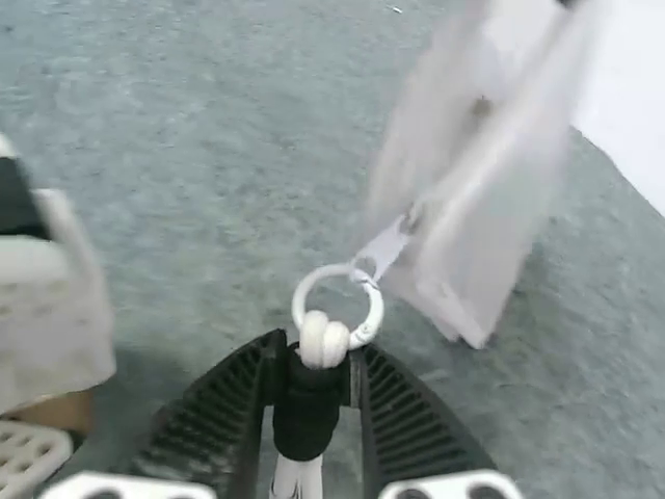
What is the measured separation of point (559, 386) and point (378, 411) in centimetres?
22.2

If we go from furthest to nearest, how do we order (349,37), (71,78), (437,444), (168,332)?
(349,37) → (71,78) → (168,332) → (437,444)

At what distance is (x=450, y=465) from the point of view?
0.271ft

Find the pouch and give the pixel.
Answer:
(489,156)

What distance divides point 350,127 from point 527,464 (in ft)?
0.837

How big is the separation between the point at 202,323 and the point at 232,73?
0.687 ft

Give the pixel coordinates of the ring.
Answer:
[335, 303]

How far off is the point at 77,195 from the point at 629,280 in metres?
0.373

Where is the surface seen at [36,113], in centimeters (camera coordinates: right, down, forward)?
(-19.5, -8.7, 30.0)

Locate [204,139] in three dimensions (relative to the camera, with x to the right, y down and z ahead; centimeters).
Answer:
(-9.3, -7.5, 31.9)

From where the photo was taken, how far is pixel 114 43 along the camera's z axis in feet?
1.153

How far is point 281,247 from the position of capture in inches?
11.29

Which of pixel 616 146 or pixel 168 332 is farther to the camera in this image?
pixel 616 146

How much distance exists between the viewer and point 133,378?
9.00 inches

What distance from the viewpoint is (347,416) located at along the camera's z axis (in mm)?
241

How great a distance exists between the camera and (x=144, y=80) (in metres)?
0.338

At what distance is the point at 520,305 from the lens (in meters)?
0.305

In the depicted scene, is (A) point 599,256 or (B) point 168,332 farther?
(A) point 599,256

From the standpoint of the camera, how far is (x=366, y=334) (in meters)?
0.127
